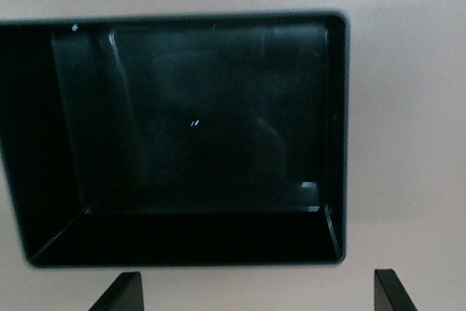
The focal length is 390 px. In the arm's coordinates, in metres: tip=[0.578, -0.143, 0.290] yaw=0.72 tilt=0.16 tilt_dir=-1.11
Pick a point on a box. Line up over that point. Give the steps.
Box: pixel (196, 142)
Going straight down, the gripper lands at: (283, 116)
Offset right in the picture ≈ -0.101 m
Offset up in the picture ≈ -0.030 m
Picture right, in the arm's axes = (cos(yaw), sin(yaw)) = (cos(0.72), sin(0.72)) = (0.752, 0.659)
Picture up, in the arm's axes = (-sin(yaw), cos(yaw)) = (-0.659, 0.752)
Move = offset right × picture right + offset up × picture up = -0.101 × (0.752, 0.659) + (-0.030) × (-0.659, 0.752) = (-0.056, -0.089) m
New position = tip + move = (0.578, -0.143) + (-0.056, -0.089) = (0.522, -0.232) m
Distance to move = √((-0.056)² + (-0.089)²) = 0.105 m
Lined up before moving (within 0.02 m)? 0.105 ≥ 0.02, so no
